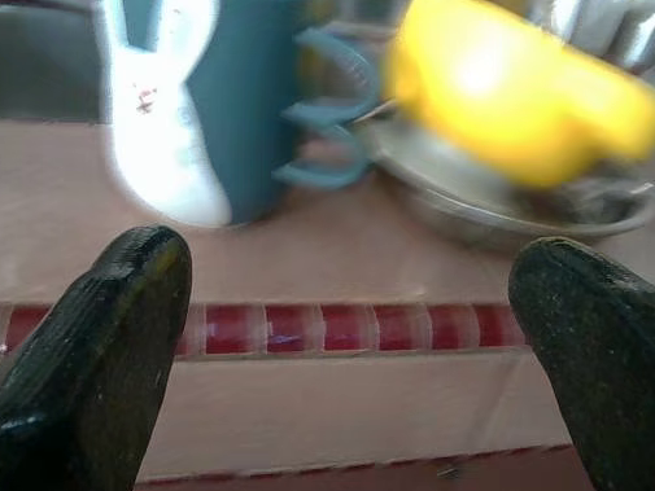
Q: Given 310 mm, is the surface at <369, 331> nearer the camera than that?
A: Yes
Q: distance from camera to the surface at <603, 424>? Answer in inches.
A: About 3.0 in
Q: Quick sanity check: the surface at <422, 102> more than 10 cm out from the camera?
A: Yes
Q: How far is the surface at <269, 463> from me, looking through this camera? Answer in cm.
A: About 20.9 cm
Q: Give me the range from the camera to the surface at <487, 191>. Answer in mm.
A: About 208 mm
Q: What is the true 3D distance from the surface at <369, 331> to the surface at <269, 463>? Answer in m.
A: About 0.071 m
